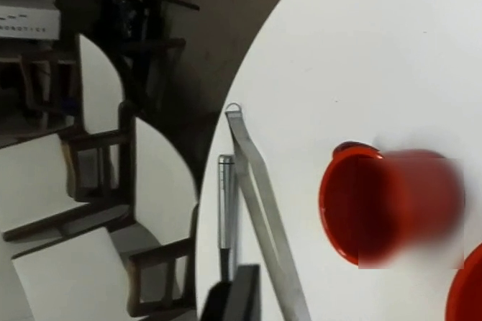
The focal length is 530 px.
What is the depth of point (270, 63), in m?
0.594
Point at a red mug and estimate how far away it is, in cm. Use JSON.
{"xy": [408, 209], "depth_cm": 38.3}
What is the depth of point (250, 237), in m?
0.685
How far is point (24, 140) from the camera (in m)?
2.194
